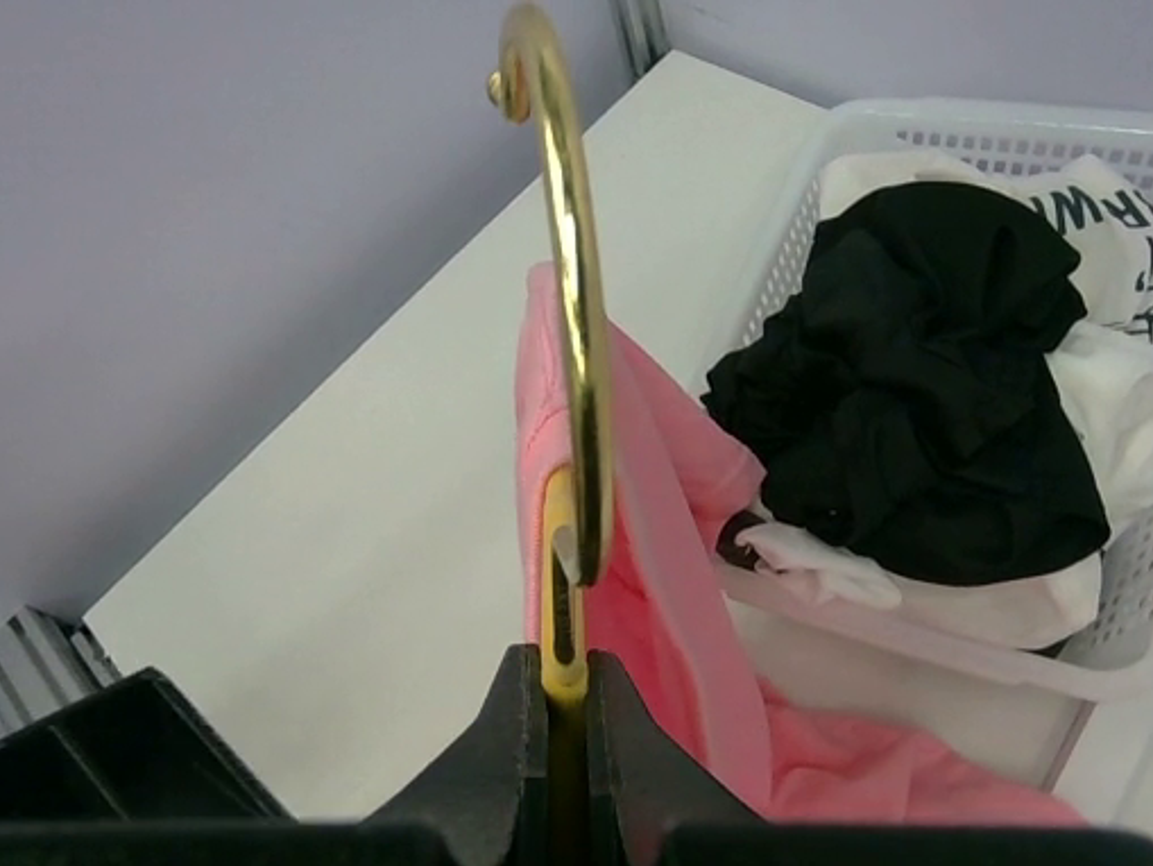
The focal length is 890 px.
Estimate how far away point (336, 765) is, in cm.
58.4
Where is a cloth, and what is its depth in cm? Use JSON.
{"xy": [800, 765], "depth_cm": 48.4}
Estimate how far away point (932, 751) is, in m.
0.479
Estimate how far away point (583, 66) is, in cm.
79.1
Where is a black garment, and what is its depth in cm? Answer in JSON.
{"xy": [895, 402], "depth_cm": 39.7}
